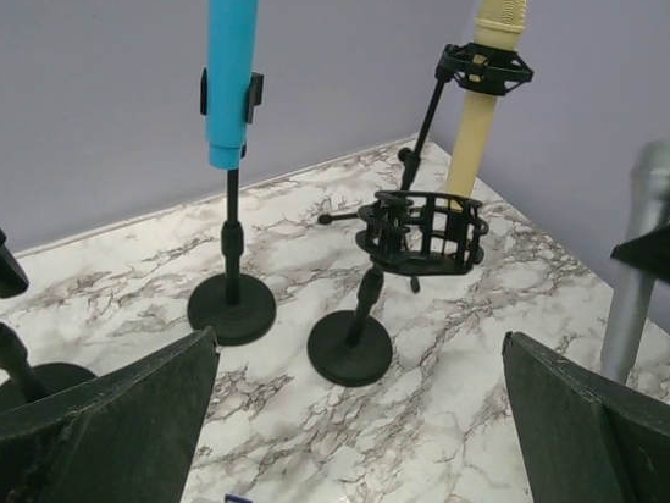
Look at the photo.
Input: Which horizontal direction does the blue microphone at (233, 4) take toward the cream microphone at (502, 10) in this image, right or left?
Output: Right.
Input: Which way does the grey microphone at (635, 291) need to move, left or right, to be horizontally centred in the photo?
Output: Left.
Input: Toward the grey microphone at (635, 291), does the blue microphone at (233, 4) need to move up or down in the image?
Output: Down.
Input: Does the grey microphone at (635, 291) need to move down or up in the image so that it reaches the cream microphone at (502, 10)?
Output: Up.
